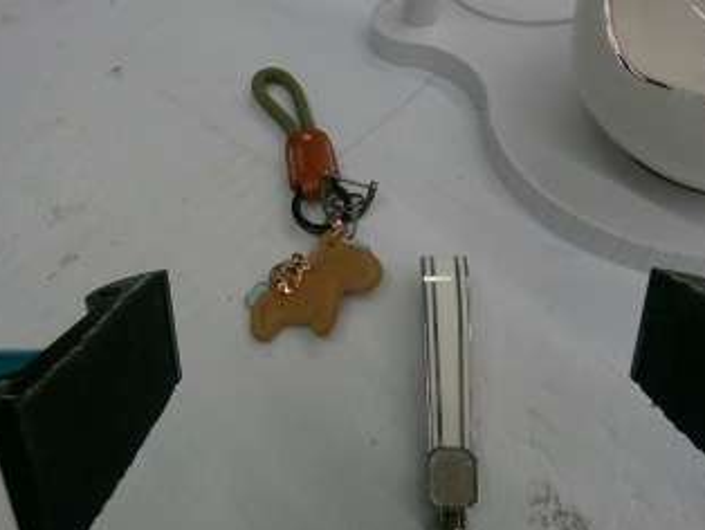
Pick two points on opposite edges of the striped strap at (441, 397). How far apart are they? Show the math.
True size ≈ 1.5 cm
Opposite edges: (424, 398), (467, 396)
Size in pixels = sqrt((467 - 424)^2 + (398 - 396)^2) = 43 px
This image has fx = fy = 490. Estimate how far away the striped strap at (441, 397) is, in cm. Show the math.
Depth = focal length * true size / size in pixels = 490 * 1.5 / 43 = 17.1 cm
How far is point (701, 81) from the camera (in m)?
0.21
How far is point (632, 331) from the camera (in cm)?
18.2
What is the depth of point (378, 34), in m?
0.28
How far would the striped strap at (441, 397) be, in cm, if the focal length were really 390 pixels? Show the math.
Depth = focal length * true size / size in pixels = 390 * 1.5 / 43 = 13.6 cm
